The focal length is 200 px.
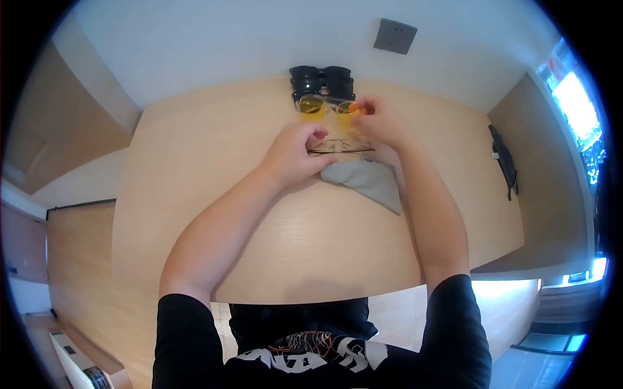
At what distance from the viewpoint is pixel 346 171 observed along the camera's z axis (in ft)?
1.105

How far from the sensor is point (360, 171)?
337 mm

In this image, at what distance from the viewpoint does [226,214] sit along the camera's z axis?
272mm

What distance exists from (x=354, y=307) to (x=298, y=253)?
321mm

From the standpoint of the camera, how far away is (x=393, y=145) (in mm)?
290

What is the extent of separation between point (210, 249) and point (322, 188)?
0.208m

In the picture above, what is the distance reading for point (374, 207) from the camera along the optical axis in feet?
1.118

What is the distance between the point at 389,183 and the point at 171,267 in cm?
38.1

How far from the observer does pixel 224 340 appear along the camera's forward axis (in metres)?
0.907

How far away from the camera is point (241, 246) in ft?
0.961

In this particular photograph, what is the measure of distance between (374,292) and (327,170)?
0.739 feet

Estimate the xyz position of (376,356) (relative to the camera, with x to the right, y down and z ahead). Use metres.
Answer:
(0.094, 0.199, 0.197)

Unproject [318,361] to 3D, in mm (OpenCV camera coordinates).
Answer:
(19, 223, 224)

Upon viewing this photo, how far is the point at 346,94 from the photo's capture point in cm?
38.8

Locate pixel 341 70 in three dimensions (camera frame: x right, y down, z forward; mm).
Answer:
(88, -335, 400)

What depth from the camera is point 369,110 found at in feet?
1.109
